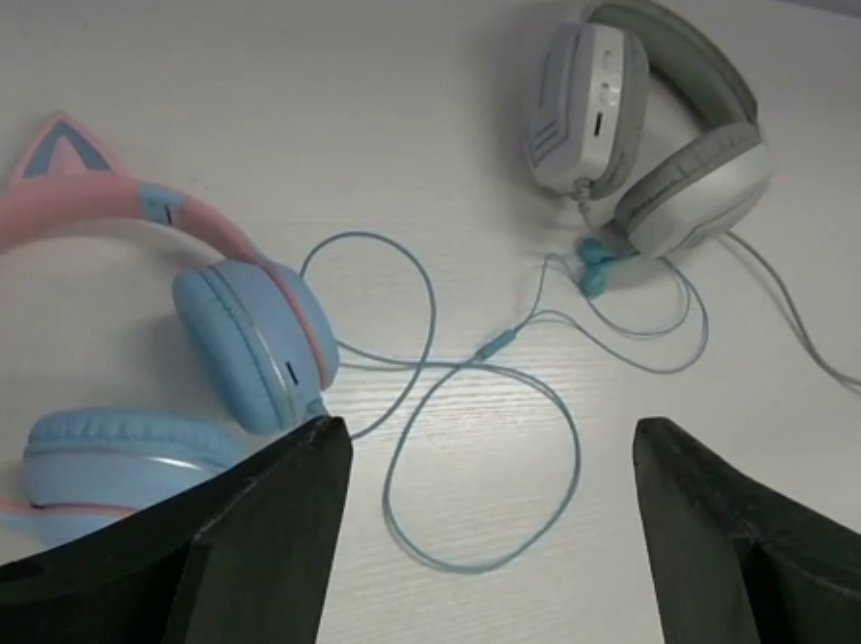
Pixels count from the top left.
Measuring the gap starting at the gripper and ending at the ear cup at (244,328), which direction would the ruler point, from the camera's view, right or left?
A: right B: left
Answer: B
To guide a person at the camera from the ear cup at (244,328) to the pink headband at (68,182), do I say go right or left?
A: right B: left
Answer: B
